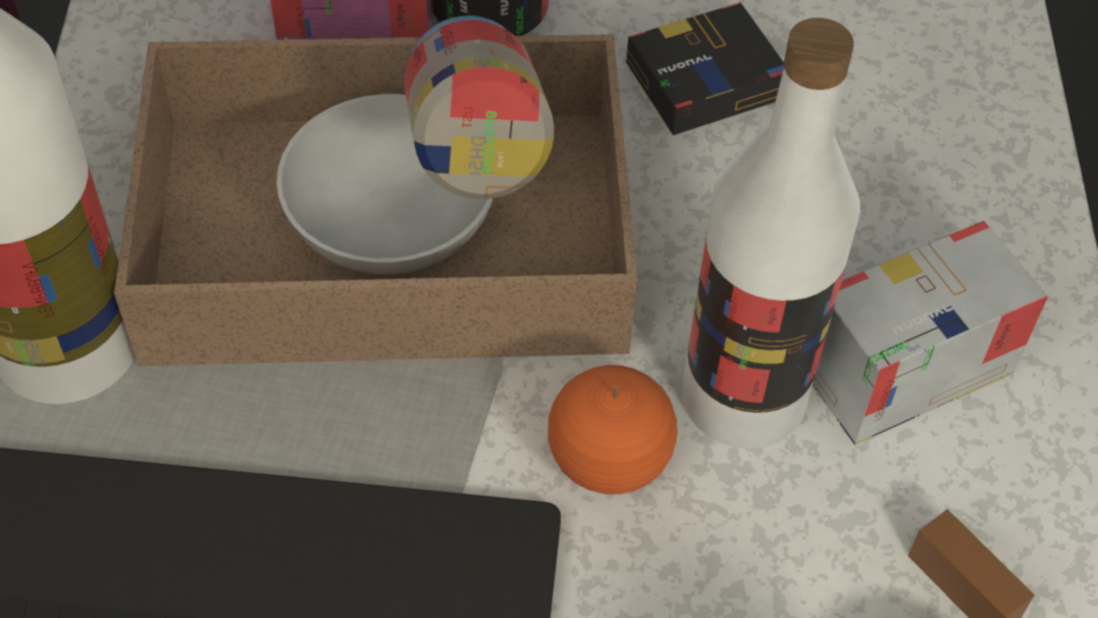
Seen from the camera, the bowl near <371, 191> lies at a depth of one hundred eight centimetres.
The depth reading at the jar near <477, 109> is ninety-three centimetres.
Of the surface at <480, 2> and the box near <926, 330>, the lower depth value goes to the box near <926, 330>.
